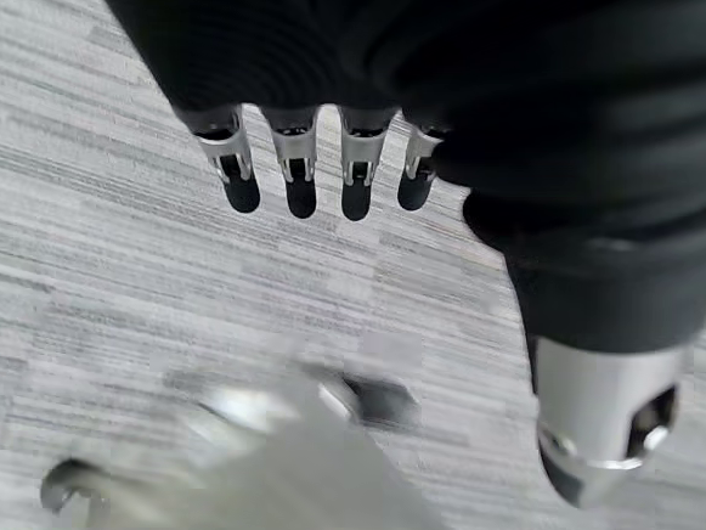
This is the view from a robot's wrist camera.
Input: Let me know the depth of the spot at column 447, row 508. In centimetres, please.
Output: 64.6 cm.
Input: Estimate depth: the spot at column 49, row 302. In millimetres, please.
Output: 545 mm.
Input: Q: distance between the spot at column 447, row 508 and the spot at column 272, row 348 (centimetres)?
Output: 42.3 cm.
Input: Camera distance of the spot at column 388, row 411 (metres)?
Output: 0.651 m.
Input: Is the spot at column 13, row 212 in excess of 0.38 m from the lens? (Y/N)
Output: Y.
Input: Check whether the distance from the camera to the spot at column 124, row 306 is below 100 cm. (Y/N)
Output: Y.
